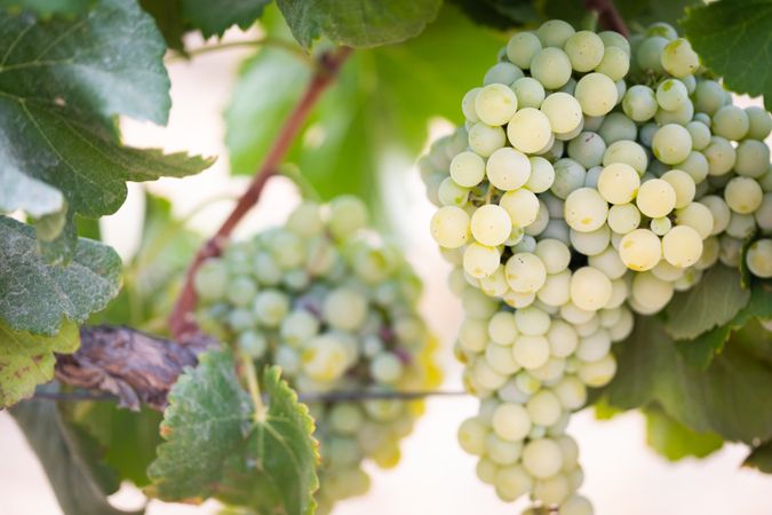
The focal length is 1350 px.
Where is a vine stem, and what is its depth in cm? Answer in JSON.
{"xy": [254, 189], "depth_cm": 54.0}
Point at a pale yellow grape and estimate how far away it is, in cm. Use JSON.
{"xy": [495, 104], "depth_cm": 38.8}
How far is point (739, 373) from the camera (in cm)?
47.2
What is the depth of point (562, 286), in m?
0.410
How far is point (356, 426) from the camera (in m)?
0.520
